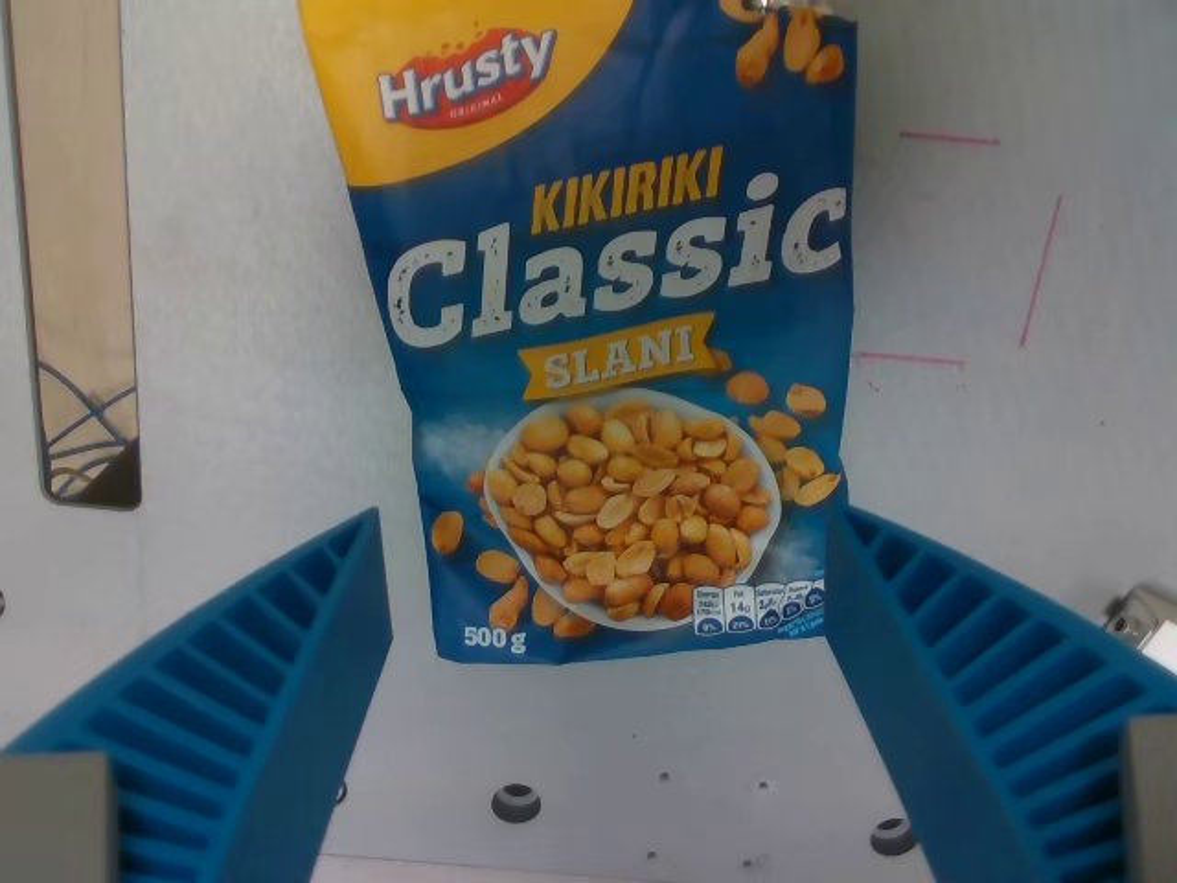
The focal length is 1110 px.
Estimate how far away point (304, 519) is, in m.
0.37
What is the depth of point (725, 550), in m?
0.34
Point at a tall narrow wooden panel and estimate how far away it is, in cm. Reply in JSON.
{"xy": [79, 238], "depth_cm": 33.1}
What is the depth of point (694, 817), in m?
0.42
